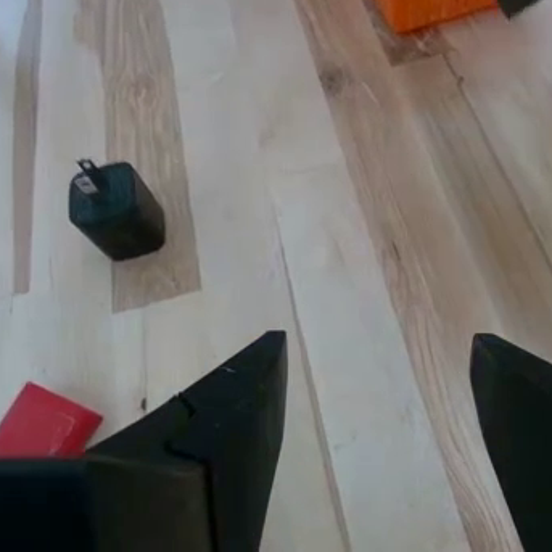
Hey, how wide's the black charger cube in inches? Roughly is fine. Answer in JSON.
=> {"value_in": 2}
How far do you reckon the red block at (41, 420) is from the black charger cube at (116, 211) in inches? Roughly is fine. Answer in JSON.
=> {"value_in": 4}
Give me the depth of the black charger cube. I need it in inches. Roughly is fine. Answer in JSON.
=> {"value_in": 9}
